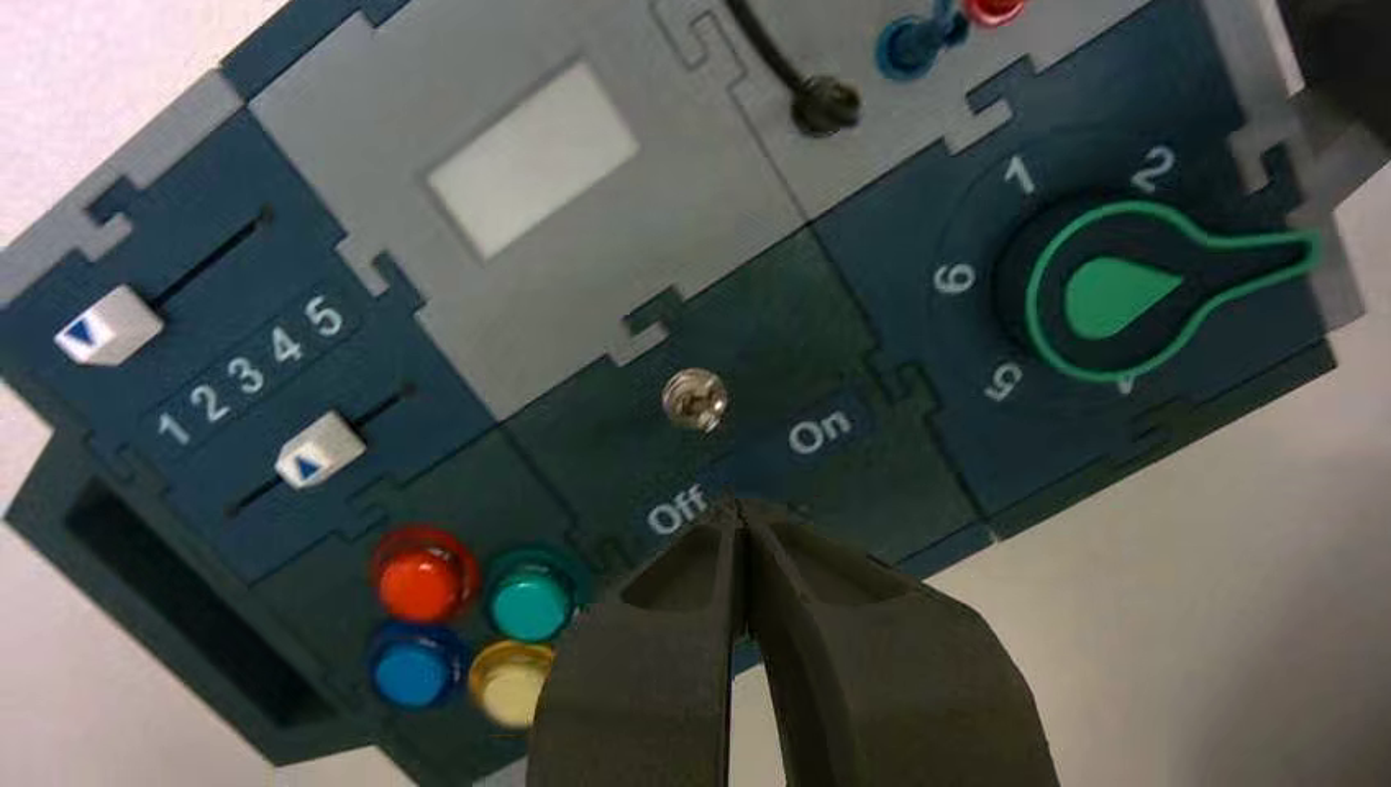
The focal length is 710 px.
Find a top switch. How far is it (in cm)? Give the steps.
Location: (696, 400)
Edges: (663, 391), (727, 407)
Size in the image = √((727 - 663)² + (407 - 391)²) = 66 px
Actual size ≈ 1.8 cm
Distance = focal length · actual size / size in the image = 710 · 1.8 / 66 = 19.4 cm
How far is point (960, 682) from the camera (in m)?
0.07
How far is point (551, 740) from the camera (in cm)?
6.9
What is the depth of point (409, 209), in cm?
18.1
